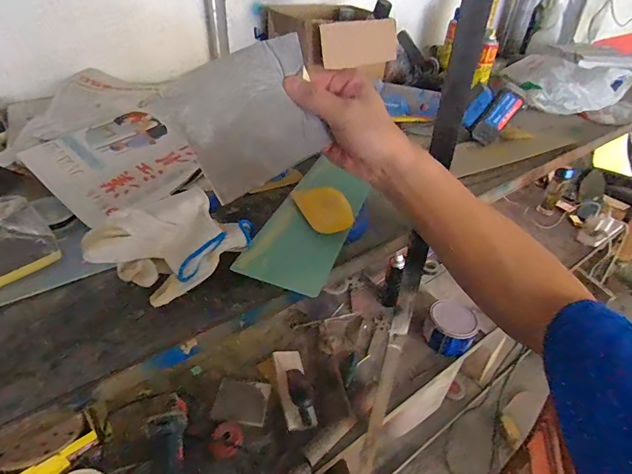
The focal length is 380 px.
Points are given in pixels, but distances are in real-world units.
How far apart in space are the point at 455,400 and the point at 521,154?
3.383ft

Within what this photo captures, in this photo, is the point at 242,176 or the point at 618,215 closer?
the point at 242,176

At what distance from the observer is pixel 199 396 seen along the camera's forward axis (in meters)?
0.860

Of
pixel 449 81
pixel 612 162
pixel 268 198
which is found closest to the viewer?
pixel 268 198

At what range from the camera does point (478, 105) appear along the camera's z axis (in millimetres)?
727

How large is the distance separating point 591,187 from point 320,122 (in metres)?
2.056

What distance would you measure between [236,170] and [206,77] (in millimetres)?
71

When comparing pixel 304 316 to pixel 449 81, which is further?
pixel 304 316

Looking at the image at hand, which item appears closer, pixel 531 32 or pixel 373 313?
pixel 373 313

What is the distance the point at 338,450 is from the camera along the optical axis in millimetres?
816

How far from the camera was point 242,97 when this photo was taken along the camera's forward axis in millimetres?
300

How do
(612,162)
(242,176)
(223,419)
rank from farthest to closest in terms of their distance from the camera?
(612,162) > (223,419) > (242,176)

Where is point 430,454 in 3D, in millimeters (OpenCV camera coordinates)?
(413, 787, 1371)

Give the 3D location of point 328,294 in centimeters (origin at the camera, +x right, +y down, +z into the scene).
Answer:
(3.7, 16.8, 111.1)

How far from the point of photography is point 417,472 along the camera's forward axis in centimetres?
133.9

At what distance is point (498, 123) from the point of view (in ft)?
2.379

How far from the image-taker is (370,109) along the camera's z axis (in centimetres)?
31.3

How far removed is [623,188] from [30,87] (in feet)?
7.893

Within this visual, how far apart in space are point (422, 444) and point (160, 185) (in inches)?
52.50

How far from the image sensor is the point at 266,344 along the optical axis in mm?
986

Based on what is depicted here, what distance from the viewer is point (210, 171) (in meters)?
0.294

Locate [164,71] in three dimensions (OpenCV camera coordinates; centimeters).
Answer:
(-32.6, -35.6, 81.3)

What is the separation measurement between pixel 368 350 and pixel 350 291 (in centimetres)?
19.7
